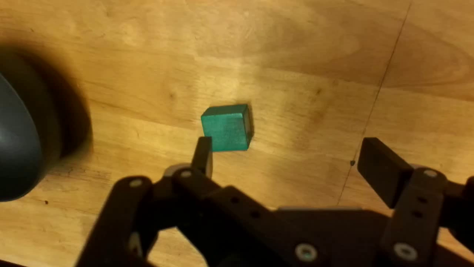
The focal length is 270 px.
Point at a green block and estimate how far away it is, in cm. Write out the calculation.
Pixel: (228, 128)
Edge pixels: (224, 106), (228, 150)
Span in the image = √((228 - 224)² + (150 - 106)²) = 44 px
Physical span ≈ 4.3 cm
Depth = focal length · physical span / span in the image = 270 · 4.3 / 44 = 26.4 cm
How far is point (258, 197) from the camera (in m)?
0.31
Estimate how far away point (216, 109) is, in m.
0.26
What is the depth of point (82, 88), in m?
0.30
